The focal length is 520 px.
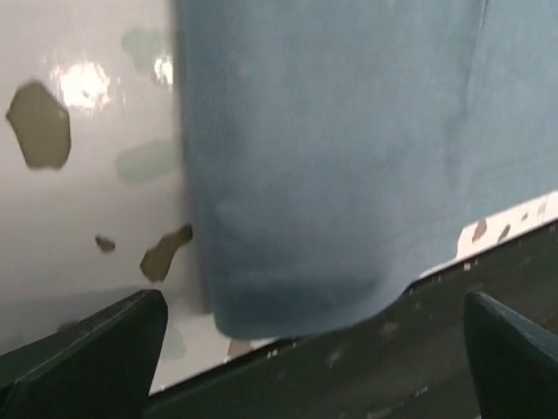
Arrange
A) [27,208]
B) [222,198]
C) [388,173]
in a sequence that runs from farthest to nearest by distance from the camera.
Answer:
[388,173], [222,198], [27,208]

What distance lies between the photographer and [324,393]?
205 mm

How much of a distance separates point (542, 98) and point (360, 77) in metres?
0.10

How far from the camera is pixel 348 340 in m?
0.20

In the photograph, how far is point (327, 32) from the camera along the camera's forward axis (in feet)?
0.49

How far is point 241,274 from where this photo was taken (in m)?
0.16

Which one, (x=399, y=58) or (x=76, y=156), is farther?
(x=399, y=58)

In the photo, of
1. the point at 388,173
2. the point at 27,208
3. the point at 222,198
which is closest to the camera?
the point at 27,208

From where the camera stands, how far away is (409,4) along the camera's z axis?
158 mm

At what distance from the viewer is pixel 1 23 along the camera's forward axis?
0.11 meters

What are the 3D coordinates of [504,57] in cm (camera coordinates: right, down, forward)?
(8.6, -5.8, 18.9)

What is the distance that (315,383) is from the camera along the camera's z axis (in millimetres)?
200

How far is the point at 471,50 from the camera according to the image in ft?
0.59

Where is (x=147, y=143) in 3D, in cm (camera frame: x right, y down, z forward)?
(-3.3, -1.7, 13.6)

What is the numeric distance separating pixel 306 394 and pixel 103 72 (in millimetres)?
138

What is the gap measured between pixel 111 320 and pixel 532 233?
21.1cm

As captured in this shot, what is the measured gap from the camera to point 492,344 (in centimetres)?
11.5

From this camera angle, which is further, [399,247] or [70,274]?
[399,247]

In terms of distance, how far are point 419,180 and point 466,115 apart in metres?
0.03

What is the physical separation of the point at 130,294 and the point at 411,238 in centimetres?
10.9

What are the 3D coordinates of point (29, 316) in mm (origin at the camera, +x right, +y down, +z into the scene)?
(-63, 27, 138)

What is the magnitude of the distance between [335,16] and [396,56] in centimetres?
2.8

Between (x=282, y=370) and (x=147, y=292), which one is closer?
(x=147, y=292)
